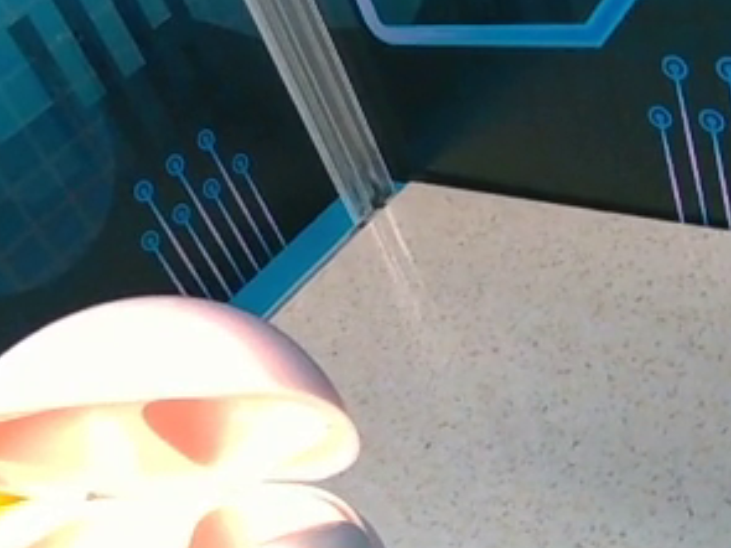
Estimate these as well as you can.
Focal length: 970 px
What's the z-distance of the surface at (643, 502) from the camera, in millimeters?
546 millimeters
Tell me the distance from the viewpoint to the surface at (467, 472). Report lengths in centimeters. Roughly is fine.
61 centimeters
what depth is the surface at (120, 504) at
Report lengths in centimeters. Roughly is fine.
11 centimeters
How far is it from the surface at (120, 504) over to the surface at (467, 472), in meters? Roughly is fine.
0.52 meters
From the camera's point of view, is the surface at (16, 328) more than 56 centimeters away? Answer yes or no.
Yes
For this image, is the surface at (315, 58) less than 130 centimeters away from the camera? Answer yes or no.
Yes
